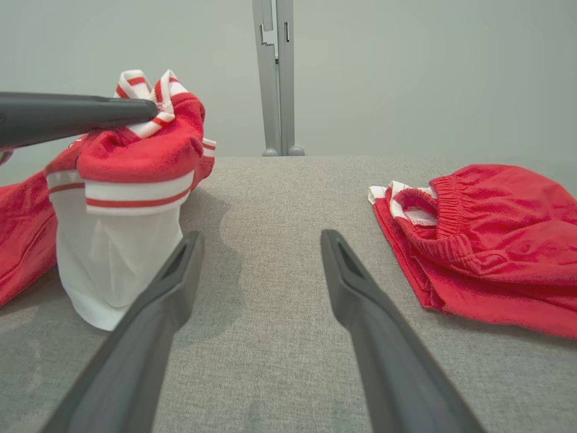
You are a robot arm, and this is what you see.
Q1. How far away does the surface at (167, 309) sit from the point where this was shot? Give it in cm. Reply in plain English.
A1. Relative to the camera, the surface at (167, 309) sits at a depth of 7.3 centimeters.

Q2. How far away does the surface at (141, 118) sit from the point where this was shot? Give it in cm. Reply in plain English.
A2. Relative to the camera, the surface at (141, 118) sits at a depth of 14.3 centimeters.

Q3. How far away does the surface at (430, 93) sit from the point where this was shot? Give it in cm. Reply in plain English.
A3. Relative to the camera, the surface at (430, 93) sits at a depth of 63.2 centimeters.

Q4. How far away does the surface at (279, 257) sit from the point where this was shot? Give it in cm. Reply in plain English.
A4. Relative to the camera, the surface at (279, 257) sits at a depth of 24.7 centimeters.

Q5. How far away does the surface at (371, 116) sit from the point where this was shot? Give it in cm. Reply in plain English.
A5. Relative to the camera, the surface at (371, 116) sits at a depth of 66.7 centimeters.

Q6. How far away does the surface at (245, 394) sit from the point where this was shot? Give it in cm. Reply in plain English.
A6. Relative to the camera, the surface at (245, 394) sits at a depth of 17.0 centimeters.

